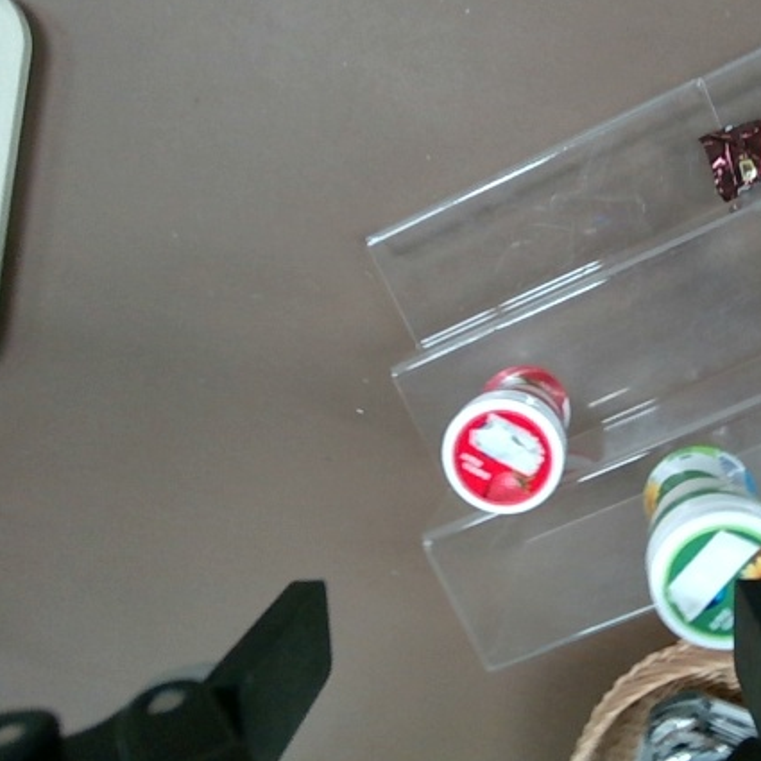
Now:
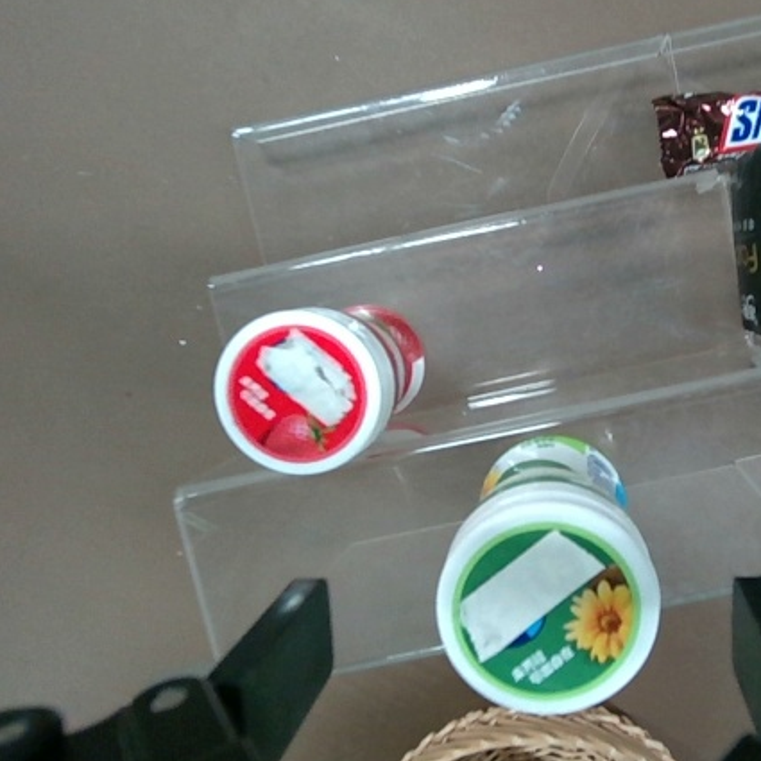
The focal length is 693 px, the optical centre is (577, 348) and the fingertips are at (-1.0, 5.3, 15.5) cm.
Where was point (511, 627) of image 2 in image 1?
[704, 597]
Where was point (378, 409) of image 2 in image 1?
[561, 457]
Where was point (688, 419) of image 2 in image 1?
out of view
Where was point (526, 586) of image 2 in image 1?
[709, 570]
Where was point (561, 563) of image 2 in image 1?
[729, 550]
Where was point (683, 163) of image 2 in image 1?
[735, 185]
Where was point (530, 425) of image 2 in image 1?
[667, 438]
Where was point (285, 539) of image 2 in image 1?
[506, 555]
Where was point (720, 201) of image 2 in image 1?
out of view
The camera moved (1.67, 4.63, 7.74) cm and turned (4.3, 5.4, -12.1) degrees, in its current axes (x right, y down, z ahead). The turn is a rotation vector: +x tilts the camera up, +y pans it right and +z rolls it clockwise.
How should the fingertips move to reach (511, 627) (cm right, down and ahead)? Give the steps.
Match in image 1: (704, 597)
Lens distortion: small
With the camera's turn undone = (704, 597) rotated by (-4.3, -5.4, 12.1) degrees = (579, 669)
Shift in x = 579 - 511 = 68 px
Pixels from centre = 579 - 577 = 2 px
Depth = (focal length * move right - pixels from centre * move ahead) / shift = (693 * 1.67 - 2 * 7.74) / 68 = (1157.31 - 15.48) / 68 = 1141.83 / 68 = 16.8 cm
Right of the camera = (x - centre x) * depth / focal length = (511 - 577) * 16.8 / 693 = -1.6 cm
Down from the camera = (y - centre y) * depth / focal length = (627 - 348) * 16.8 / 693 = 6.8 cm
From the fingertips = (right, down, depth) - fingertips = (-1.6, 6.8, 16.8) - (-1.0, 5.3, 15.5) = (-0.6, 1.5, 1.3) cm
Between the fingers? maybe
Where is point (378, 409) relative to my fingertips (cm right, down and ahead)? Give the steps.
Match in image 1: (561, 457)
Lens distortion: small
With the camera's turn undone = (561, 457) rotated by (-4.3, -5.4, 12.1) degrees = (466, 499)
Shift in y = 499 - 409 = 90 px
Pixels from centre = 499 - 348 = 151 px
Depth = (focal length * move down - pixels from centre * move ahead) / shift = (693 * 4.63 - 151 * 7.74) / 90 = (3208.59 - 1168.74) / 90 = 2039.85 / 90 = 22.7 cm
Right of the camera = (x - centre x) * depth / focal length = (378 - 577) * 22.7 / 693 = -6.5 cm
Down from the camera = (y - centre y) * depth / focal length = (409 - 348) * 22.7 / 693 = 2.0 cm
From the fingertips = (right, down, depth) - fingertips = (-6.5, 2.0, 22.7) - (-1.0, 5.3, 15.5) = (-5.5, -3.3, 7.2) cm
Between the fingers? no
